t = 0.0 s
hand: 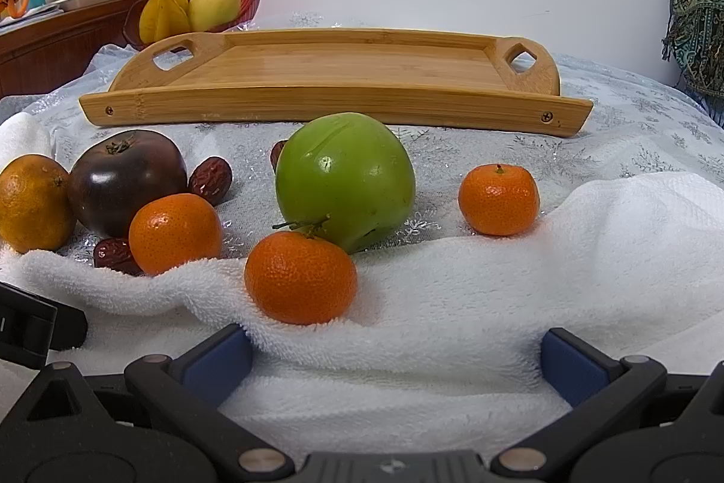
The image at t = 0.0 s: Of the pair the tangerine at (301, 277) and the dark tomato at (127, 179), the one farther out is the dark tomato.
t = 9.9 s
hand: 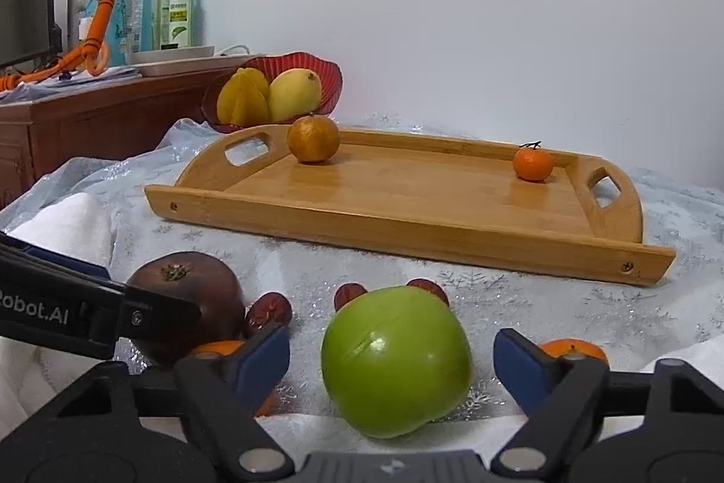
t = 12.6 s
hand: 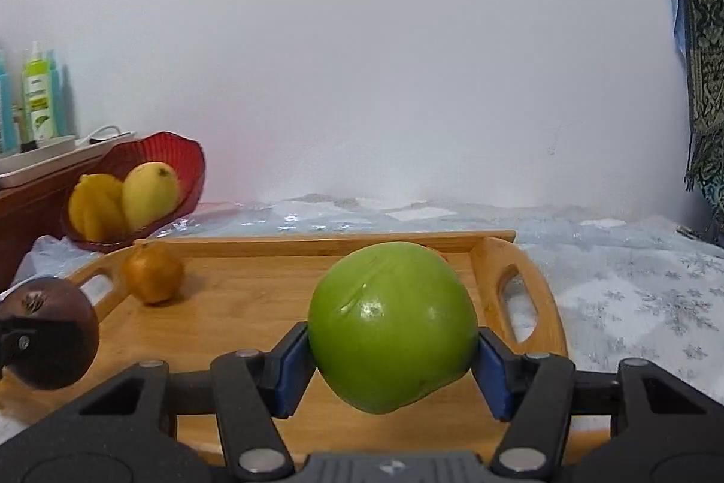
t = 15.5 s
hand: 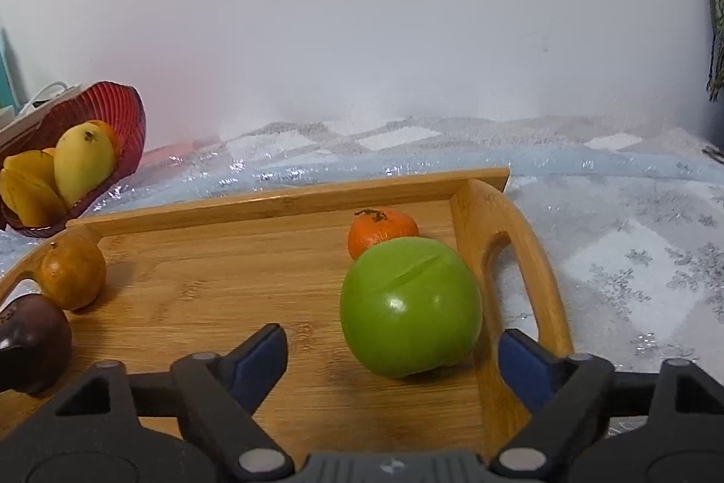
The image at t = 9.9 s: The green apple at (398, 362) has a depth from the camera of 13.9 cm.
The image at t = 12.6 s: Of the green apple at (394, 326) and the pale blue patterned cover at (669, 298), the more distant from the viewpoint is the pale blue patterned cover.
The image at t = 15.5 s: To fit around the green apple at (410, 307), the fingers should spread 5.4 cm.
